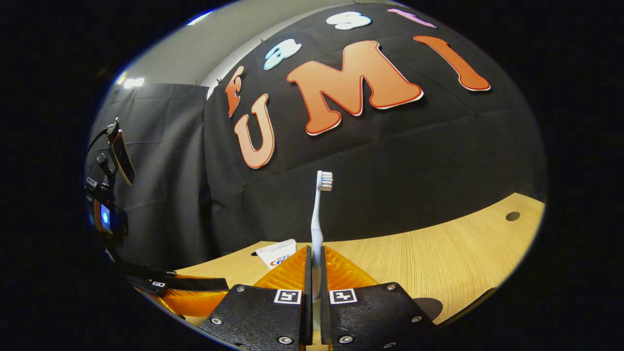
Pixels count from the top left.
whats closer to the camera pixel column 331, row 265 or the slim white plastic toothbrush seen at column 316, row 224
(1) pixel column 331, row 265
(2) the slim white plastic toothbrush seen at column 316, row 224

(1) pixel column 331, row 265

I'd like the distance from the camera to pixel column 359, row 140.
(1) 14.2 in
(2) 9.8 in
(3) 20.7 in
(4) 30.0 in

(1) 14.2 in

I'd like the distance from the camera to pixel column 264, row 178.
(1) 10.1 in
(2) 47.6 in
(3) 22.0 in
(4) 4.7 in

(3) 22.0 in

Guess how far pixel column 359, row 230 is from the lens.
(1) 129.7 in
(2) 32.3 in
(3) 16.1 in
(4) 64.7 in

(3) 16.1 in

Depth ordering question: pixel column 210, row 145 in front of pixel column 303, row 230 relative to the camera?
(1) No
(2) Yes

(1) No

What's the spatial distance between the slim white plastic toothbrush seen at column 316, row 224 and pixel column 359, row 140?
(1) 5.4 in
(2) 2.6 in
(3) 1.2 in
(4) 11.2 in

(4) 11.2 in

